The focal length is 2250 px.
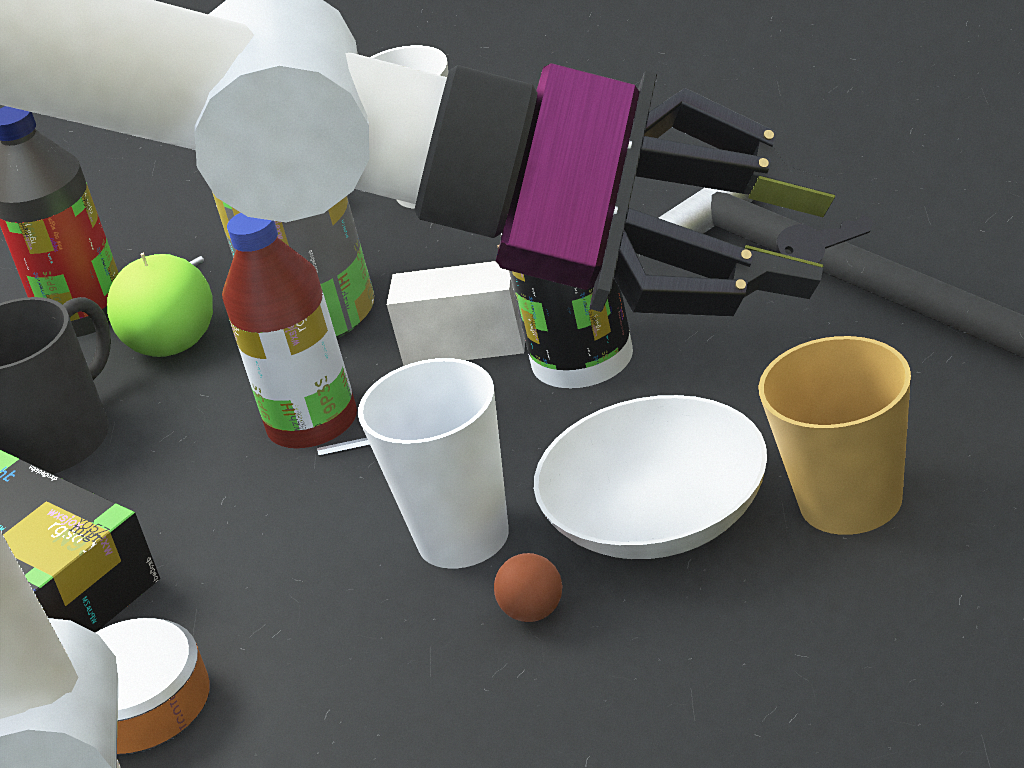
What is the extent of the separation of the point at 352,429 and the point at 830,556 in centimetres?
35.8

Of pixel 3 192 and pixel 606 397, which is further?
pixel 3 192

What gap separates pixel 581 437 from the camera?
1403 millimetres

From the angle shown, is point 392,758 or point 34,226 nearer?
point 392,758

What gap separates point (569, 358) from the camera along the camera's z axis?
148.2 cm

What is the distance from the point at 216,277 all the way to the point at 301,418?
0.250m

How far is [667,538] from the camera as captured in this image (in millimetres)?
1297

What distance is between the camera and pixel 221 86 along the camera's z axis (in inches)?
37.44

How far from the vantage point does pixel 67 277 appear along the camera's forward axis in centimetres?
164.0

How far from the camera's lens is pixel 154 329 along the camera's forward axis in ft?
5.195

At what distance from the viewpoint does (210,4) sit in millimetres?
2093

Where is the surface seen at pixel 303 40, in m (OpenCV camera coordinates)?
(-0.090, -0.148, 0.972)

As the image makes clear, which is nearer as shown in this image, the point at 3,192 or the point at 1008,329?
the point at 1008,329

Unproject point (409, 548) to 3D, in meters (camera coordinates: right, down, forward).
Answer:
(-0.063, 0.102, 1.395)

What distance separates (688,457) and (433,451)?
182 millimetres

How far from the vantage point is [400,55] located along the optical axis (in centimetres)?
171.1

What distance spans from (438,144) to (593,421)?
0.462m
